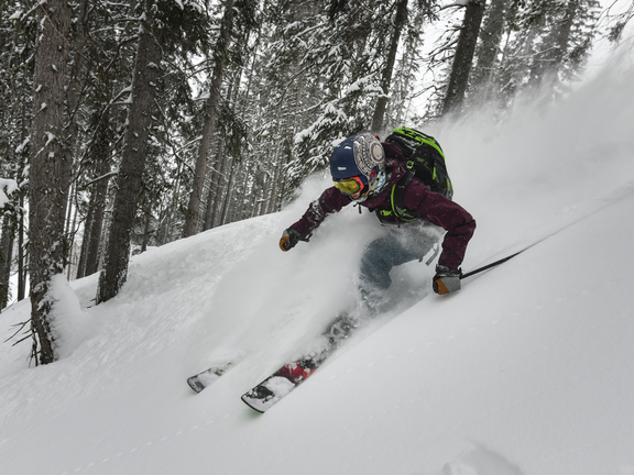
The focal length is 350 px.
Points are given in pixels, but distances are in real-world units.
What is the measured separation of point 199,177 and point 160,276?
12.1ft

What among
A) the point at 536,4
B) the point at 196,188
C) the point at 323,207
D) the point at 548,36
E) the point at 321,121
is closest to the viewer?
the point at 323,207

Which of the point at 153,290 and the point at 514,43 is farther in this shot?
the point at 514,43

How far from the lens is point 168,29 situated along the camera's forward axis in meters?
5.87

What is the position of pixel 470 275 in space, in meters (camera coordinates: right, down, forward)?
(1.32, 0.32, 2.89)

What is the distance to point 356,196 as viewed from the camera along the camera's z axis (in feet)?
10.7

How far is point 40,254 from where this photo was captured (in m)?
5.52

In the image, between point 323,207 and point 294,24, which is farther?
point 294,24

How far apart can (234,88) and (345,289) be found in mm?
16668

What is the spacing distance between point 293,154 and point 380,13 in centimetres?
448

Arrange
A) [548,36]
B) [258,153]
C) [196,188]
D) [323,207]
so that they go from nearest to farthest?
[323,207] < [196,188] < [548,36] < [258,153]

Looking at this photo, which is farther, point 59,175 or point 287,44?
point 287,44

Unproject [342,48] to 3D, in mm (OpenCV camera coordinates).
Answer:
(611, -4331, 7932)

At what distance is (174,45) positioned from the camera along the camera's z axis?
6866 millimetres

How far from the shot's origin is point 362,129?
8.44 meters

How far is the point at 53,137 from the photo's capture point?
5.17m

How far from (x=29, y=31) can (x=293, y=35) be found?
6.03m

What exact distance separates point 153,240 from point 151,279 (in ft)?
78.8

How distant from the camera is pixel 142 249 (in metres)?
13.4

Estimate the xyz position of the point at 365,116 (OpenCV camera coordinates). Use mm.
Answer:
(1194, -2925, 8272)

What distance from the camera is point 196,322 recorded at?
5035mm

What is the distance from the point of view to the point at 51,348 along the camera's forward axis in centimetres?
568

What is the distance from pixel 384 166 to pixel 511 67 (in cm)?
1735
